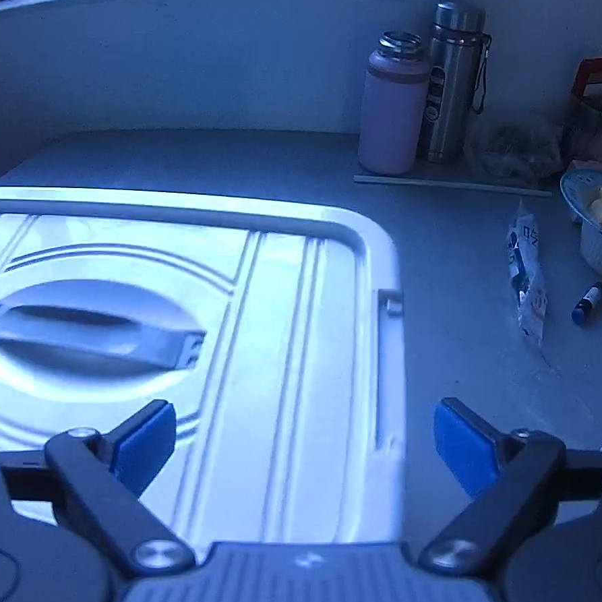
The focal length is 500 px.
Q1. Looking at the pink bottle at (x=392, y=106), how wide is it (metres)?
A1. 0.079 metres

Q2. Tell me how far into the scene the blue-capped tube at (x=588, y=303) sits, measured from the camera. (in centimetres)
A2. 48.1 centimetres

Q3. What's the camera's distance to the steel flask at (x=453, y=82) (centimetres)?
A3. 60.2 centimetres

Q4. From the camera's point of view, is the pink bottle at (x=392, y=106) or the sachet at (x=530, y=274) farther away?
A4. the pink bottle

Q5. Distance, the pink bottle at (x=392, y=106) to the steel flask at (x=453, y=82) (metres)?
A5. 0.098 metres

